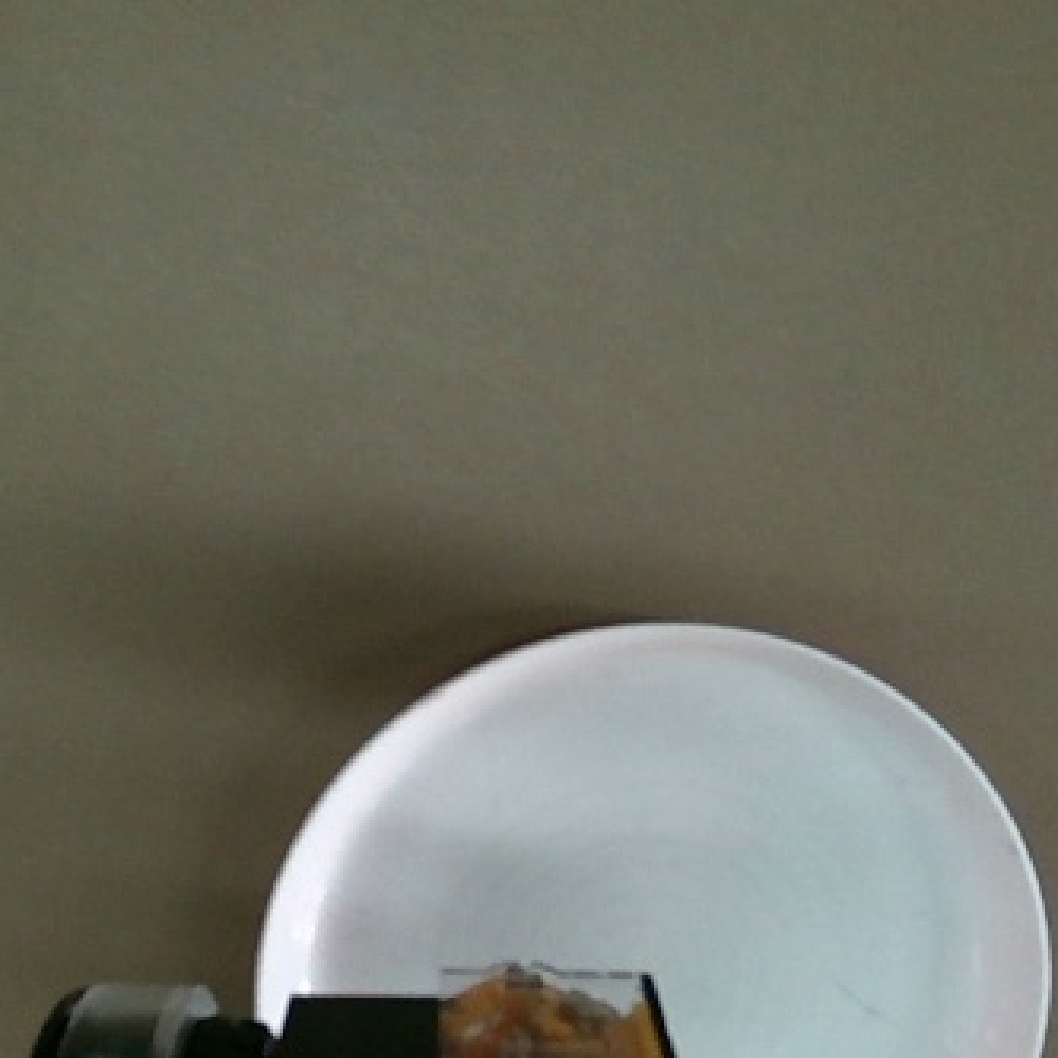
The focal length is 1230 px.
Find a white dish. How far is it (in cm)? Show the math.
Pixel: (713, 811)
Edges: (356, 758), (1039, 1044)
Size in pixels = √((1039 - 356)² + (1044 - 758)²) = 740 px
Actual size ≈ 17.4 cm
Distance from the camera = focal length × actual size / size in pixels = 1230 × 17.4 / 740 = 28.9 cm
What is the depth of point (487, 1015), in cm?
13.3
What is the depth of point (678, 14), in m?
0.258
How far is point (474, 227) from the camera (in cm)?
26.7
